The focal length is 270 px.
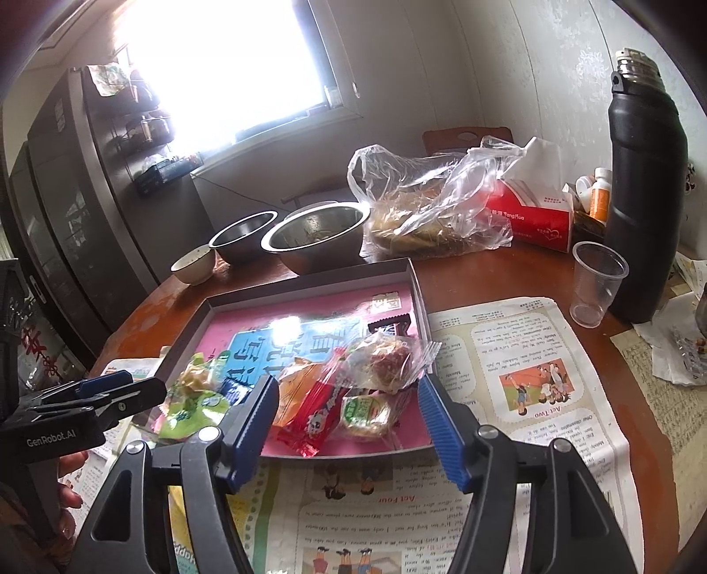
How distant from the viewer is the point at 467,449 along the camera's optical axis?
0.07 meters

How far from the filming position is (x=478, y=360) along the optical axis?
0.22 meters

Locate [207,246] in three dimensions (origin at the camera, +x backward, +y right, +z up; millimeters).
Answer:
(-562, -338, 146)

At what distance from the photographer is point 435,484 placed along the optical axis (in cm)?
15.2

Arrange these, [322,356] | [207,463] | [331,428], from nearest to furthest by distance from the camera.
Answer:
[207,463] < [331,428] < [322,356]

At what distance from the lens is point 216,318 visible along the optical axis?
1.209 feet

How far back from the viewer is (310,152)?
1.13 metres

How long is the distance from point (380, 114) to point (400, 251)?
1.04 meters

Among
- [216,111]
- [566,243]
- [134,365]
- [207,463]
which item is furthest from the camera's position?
[216,111]

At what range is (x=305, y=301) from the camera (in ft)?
1.13

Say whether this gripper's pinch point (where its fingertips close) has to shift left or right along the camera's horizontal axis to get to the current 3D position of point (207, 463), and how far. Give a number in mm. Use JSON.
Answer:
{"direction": "left", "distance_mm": 42}

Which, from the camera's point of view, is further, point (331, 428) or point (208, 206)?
point (208, 206)

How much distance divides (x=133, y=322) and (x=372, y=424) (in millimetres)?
626

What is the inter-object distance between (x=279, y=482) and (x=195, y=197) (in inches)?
55.80

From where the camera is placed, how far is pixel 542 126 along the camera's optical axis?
61.9 centimetres

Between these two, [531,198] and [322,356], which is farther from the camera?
[531,198]

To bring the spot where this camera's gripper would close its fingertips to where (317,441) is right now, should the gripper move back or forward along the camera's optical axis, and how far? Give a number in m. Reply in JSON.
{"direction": "forward", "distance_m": 0.044}

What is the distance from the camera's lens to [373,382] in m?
0.19

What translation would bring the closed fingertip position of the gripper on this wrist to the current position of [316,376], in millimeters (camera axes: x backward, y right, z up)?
(-86, -29, -19)

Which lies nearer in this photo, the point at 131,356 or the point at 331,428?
the point at 331,428

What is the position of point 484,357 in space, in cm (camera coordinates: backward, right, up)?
(-22.0, 12.0, -4.4)

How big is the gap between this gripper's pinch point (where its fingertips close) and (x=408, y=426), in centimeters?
8.5

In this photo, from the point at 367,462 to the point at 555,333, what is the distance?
0.690 feet

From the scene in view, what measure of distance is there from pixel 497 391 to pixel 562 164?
1.089ft

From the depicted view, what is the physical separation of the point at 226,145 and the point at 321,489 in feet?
4.90

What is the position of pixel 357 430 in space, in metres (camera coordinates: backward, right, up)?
(-0.169, 0.005, -0.081)

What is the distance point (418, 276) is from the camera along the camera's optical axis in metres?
0.35
